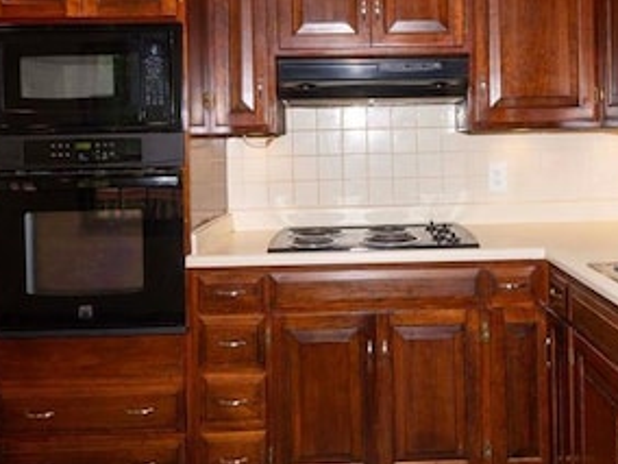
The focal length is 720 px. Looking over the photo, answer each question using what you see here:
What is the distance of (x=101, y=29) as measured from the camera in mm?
2390

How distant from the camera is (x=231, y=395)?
101 inches

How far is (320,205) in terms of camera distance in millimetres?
3104

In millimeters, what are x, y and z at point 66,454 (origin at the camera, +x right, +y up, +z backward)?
(-799, -727, -2592)

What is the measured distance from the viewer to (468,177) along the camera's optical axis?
10.1 feet

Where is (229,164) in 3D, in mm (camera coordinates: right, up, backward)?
(-334, 296, -3119)

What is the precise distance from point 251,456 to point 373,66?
56.2 inches

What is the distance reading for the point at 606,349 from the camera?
1925mm

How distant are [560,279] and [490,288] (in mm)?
253

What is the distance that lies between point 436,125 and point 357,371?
1.12m

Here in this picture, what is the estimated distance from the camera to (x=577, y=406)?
221cm

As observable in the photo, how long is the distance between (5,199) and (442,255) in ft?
4.83

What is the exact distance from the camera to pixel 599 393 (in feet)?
6.56

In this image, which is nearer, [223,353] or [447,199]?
[223,353]

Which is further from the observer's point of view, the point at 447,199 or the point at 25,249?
the point at 447,199

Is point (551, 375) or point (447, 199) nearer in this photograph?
point (551, 375)

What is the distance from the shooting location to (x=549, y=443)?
2.54 meters

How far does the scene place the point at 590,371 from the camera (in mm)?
2064

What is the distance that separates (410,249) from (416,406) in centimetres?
54

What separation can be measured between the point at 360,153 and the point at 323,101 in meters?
0.39

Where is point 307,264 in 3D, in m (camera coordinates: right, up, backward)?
(0.00, -0.11, -2.51)
